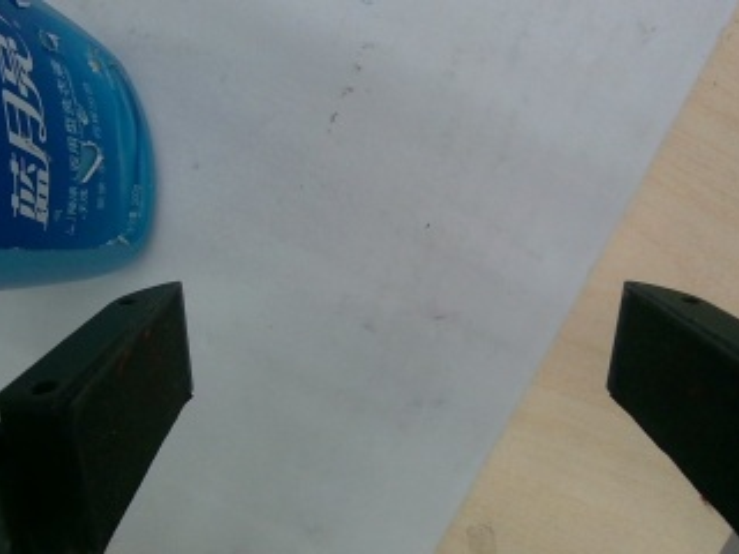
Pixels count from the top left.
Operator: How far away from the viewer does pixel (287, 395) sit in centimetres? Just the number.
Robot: 20.3
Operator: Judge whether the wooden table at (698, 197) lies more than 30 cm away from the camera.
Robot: No.
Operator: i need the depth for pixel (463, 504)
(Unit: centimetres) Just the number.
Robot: 22.1
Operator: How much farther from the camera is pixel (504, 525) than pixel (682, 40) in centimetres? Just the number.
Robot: 3.2
